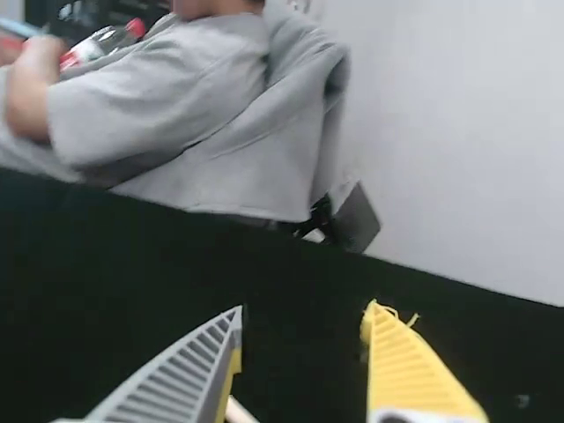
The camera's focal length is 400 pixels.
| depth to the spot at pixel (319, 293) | 0.408 m. |
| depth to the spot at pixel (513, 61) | 0.846 m. |
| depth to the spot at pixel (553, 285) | 0.696 m. |
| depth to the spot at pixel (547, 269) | 0.711 m. |
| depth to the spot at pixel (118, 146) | 0.506 m. |
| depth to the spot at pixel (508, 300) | 0.523 m. |
